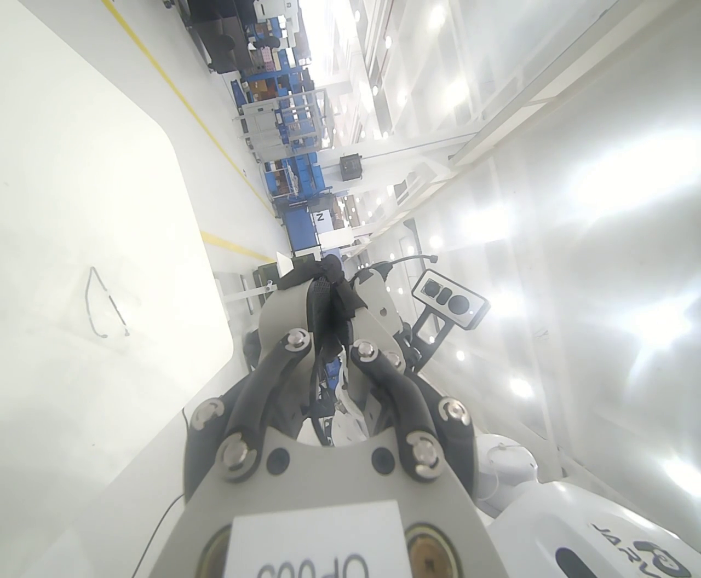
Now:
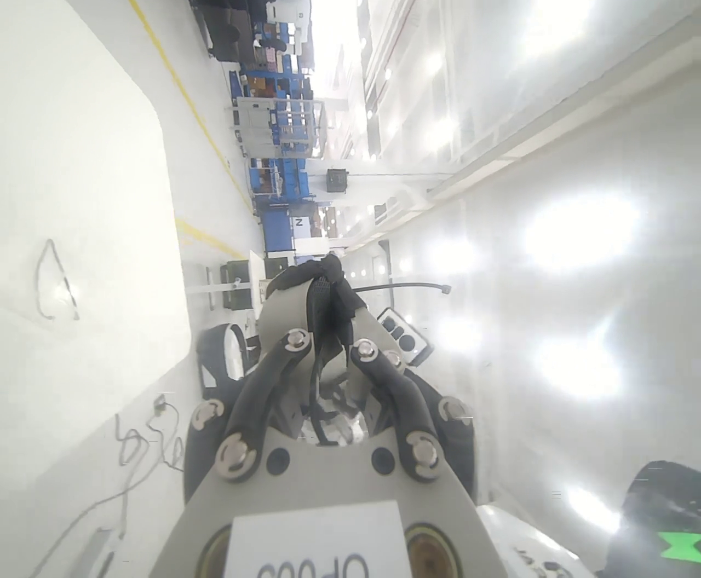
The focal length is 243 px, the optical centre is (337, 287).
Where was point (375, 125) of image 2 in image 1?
[382, 100]
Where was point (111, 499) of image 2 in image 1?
hidden
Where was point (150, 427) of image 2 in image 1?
hidden
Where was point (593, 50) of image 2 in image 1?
out of view
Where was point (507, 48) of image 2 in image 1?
out of view
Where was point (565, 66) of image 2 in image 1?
out of view
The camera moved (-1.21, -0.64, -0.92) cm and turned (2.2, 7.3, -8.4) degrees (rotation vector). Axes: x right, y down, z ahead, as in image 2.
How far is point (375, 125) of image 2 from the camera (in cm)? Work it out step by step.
Match in image 1: (382, 100)
Lens distortion: small
With the camera's turn undone = (382, 100) rotated by (-2.2, -7.3, 8.4) degrees = (375, 124)
Disparity in y = 124 - 125 = -1 px, too small to triangulate
Estimated depth ≈ 598.8 cm
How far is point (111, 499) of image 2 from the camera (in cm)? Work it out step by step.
Match in image 1: hidden, so can't triangulate
Estimated depth ≈ 102.0 cm
